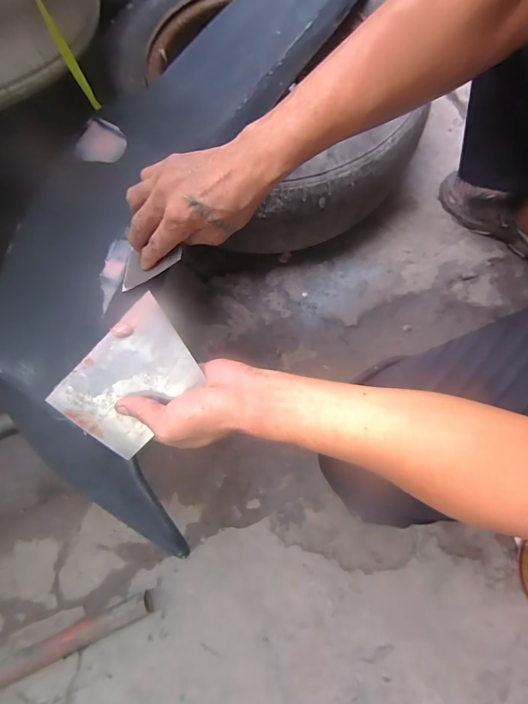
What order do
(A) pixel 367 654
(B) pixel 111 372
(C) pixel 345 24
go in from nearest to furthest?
(B) pixel 111 372
(A) pixel 367 654
(C) pixel 345 24

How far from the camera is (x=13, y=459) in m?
0.566

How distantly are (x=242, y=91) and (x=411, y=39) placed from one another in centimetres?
32.9

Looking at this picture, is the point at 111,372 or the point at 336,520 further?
the point at 336,520

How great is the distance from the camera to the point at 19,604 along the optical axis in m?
0.538

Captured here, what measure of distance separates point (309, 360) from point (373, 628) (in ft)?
1.463

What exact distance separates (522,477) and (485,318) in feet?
1.560

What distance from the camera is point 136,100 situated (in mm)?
463

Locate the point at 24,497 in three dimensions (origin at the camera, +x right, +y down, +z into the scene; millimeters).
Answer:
(-410, 250, 568)

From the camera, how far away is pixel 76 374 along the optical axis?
0.322m

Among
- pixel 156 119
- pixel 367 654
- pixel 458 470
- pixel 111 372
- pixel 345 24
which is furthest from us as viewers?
pixel 345 24

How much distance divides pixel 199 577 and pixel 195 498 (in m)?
0.119

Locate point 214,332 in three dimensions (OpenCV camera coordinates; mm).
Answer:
(-95, -37, 637)

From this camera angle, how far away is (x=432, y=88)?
276 millimetres

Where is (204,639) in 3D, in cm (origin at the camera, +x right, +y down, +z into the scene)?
(-9.4, 45.5, 52.4)

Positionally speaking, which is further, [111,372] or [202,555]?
[202,555]

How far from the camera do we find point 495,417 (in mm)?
255

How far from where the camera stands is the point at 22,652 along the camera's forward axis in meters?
0.504

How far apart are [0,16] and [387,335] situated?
66.3 cm

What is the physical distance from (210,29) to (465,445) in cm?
67.4

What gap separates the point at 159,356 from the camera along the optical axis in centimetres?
31.2

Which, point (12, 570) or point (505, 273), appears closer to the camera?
point (12, 570)

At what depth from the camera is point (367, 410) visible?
0.262 meters
